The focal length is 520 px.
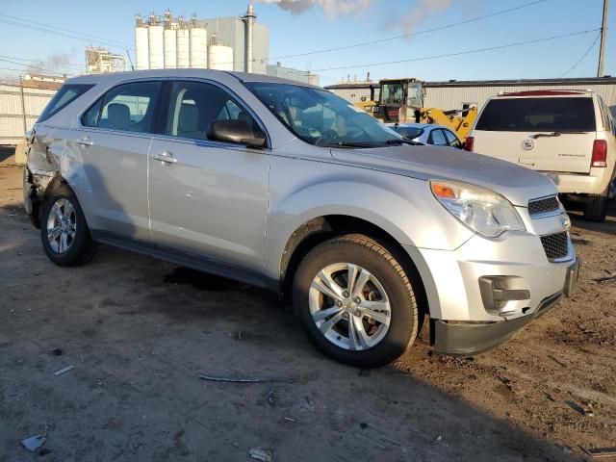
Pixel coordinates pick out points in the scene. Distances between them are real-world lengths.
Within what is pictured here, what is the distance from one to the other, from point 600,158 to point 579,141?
372mm

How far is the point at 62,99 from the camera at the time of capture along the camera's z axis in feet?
17.0

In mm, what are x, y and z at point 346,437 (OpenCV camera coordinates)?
(196, 1040, 2600)

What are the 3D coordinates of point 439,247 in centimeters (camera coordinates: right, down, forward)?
(73, 9, 287)

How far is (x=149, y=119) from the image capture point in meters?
4.32

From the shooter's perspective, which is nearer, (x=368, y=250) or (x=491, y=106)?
(x=368, y=250)

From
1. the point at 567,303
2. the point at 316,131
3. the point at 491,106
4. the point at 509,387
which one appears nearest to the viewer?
the point at 509,387

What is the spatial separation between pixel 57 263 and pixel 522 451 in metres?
4.47

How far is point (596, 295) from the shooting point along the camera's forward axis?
16.1ft

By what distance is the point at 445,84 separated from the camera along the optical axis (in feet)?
115

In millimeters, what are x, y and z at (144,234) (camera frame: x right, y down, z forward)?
(-1368, 28, 4324)

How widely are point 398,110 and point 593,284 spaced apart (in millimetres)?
13385

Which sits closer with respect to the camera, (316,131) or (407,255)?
(407,255)

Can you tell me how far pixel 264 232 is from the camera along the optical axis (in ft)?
11.6

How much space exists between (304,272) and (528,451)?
5.28ft

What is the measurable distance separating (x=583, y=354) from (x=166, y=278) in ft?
11.9

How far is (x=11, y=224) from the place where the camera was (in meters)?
7.18

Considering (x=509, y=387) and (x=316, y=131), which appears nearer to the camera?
(x=509, y=387)

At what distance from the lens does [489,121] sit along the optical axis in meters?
8.23

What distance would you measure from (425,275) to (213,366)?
1454 millimetres

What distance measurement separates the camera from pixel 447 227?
2871 mm

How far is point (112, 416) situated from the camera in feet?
8.86

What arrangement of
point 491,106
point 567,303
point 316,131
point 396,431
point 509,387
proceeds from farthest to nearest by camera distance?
point 491,106 → point 567,303 → point 316,131 → point 509,387 → point 396,431
